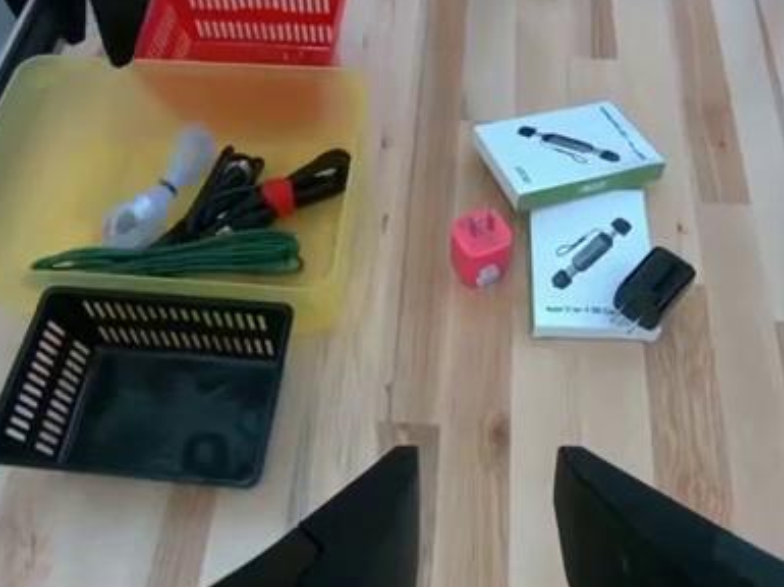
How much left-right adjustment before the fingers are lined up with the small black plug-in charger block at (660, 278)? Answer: Roughly 5.1 inches right.
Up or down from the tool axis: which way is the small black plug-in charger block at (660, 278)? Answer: Move the gripper down.
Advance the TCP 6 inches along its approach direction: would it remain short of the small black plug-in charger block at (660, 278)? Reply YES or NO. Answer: YES
